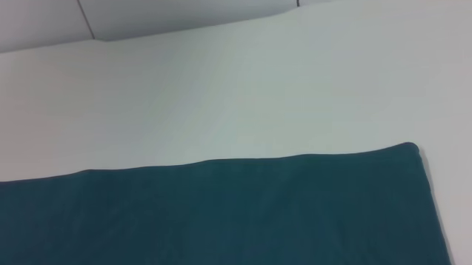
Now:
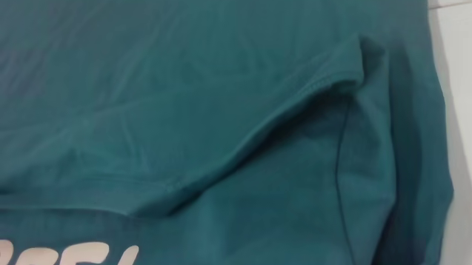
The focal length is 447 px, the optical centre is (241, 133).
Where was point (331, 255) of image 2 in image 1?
out of view
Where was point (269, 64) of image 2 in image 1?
out of view
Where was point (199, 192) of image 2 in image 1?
out of view
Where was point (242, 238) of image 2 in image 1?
out of view
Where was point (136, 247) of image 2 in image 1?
out of view
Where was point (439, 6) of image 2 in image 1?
out of view
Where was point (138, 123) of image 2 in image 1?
out of view
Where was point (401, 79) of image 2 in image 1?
out of view
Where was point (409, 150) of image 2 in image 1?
out of view
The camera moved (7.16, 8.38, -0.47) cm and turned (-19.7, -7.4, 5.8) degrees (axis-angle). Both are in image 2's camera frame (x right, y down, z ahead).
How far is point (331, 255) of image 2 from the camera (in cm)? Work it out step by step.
Match in image 1: out of view, so can't triangulate
Estimated depth ~ 23.1 cm
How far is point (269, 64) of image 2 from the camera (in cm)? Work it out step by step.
Match in image 1: out of view, so can't triangulate
Estimated depth ~ 32.2 cm
